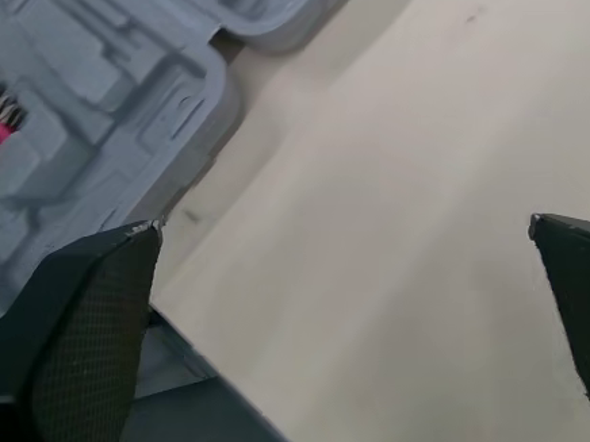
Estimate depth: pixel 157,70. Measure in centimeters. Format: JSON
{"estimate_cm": 18.4}
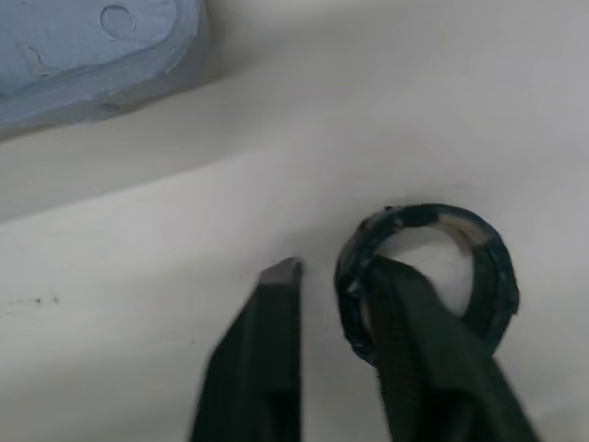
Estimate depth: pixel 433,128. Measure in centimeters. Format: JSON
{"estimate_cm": 10.3}
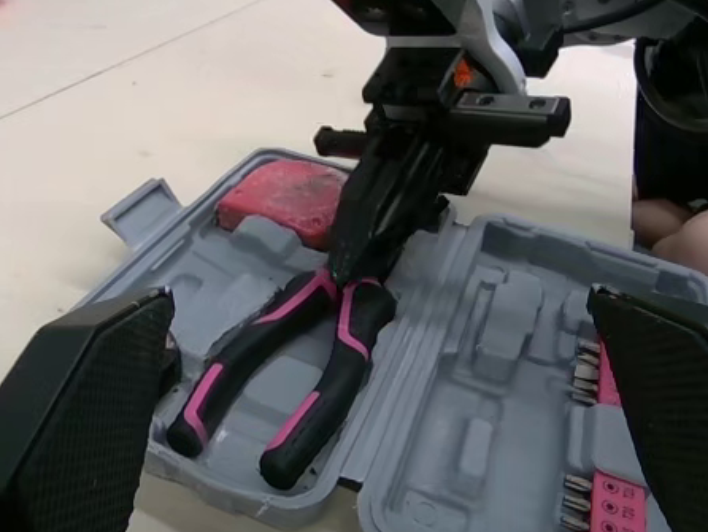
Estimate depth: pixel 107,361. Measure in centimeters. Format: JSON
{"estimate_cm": 7.3}
